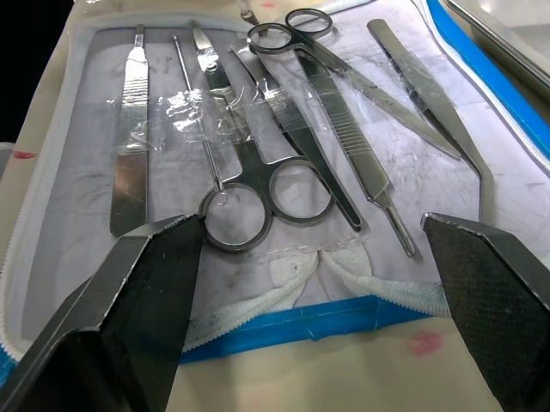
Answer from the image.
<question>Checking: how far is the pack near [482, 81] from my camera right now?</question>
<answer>It's roughly 0.139m from the lens.</answer>
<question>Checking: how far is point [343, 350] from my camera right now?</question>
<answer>It's roughly 0.082m from the lens.</answer>
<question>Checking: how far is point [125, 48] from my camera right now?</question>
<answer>It's roughly 0.161m from the lens.</answer>
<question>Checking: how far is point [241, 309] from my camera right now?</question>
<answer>It's roughly 0.087m from the lens.</answer>
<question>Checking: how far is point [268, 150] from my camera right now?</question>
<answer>It's roughly 0.121m from the lens.</answer>
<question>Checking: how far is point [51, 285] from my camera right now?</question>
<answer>It's roughly 0.088m from the lens.</answer>
